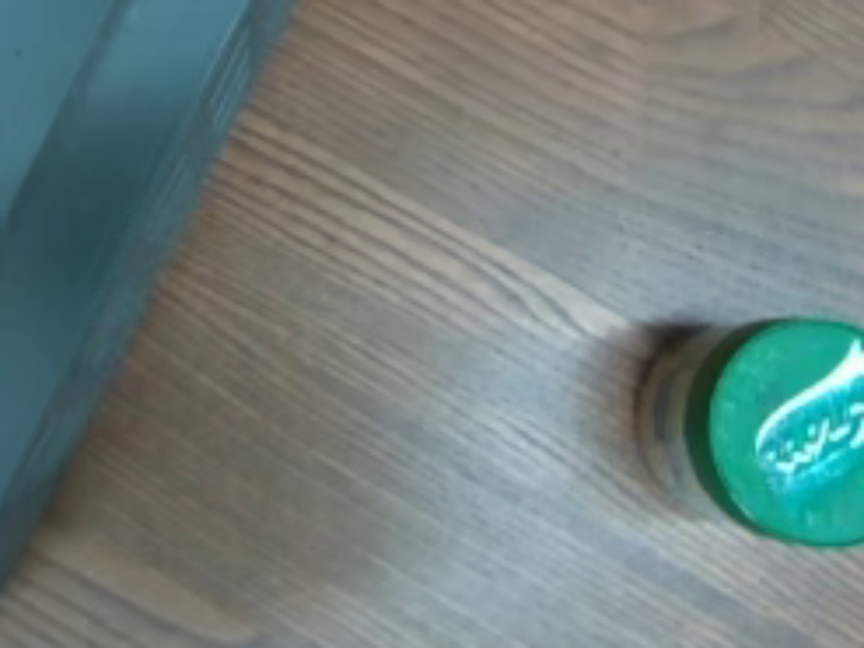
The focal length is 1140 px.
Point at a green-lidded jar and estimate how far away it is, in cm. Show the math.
Position in the image: (781, 401)
Edge pixels: (788, 320), (788, 541)
Apparent size = 541 - 320 = 221 px
Real size ≈ 6.2 cm
Depth = focal length × real size / apparent size = 1140 × 6.2 / 221 = 32.0 cm
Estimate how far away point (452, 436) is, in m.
0.41
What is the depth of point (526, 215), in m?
0.42
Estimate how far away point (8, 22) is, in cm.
42.9
